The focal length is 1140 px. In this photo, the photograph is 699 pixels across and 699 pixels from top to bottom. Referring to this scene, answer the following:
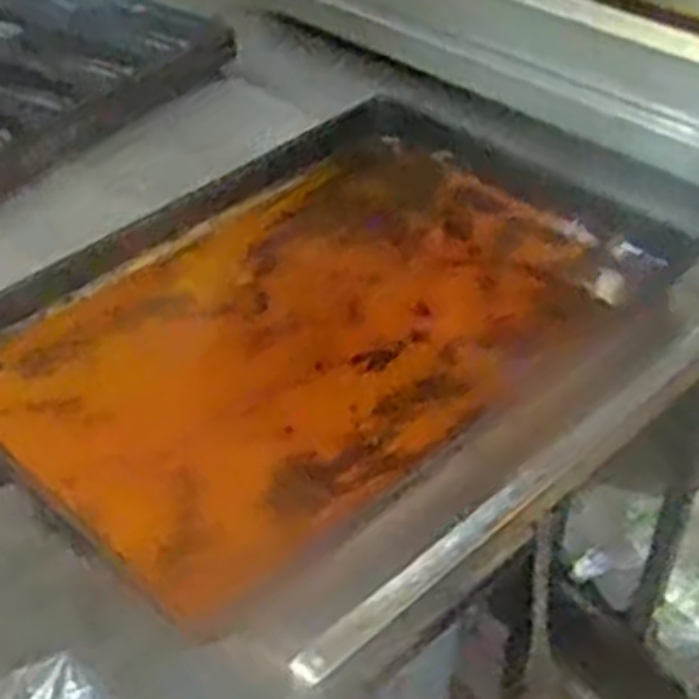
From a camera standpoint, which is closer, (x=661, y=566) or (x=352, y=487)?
(x=352, y=487)

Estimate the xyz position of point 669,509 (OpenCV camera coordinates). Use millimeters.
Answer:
(382, 191, 1387)

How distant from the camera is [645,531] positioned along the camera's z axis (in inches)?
54.87

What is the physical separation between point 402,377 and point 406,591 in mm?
200

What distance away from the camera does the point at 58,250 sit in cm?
107.8

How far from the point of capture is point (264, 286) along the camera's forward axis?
1.013 meters

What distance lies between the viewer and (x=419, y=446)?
909 mm

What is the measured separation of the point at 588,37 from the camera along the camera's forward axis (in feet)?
4.264

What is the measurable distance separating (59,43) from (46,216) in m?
0.411

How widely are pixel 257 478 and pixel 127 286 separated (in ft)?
0.836

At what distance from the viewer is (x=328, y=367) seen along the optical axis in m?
0.949

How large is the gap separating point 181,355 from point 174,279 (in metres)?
0.090

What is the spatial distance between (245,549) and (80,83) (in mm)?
729

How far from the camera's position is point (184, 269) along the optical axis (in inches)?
40.63

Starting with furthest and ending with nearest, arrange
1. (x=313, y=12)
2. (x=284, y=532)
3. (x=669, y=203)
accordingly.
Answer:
(x=313, y=12) > (x=669, y=203) > (x=284, y=532)

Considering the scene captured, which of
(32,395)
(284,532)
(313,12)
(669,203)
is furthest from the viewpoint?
(313,12)

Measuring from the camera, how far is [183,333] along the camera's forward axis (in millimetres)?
980

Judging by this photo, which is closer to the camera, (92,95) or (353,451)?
(353,451)

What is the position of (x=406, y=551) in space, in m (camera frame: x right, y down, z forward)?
(0.042, 0.152, 0.867)

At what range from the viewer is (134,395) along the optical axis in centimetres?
94.1

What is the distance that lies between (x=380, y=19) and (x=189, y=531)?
85.5 centimetres

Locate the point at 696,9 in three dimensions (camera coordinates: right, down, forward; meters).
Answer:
(0.360, -0.354, 1.201)

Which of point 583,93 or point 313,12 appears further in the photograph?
point 313,12
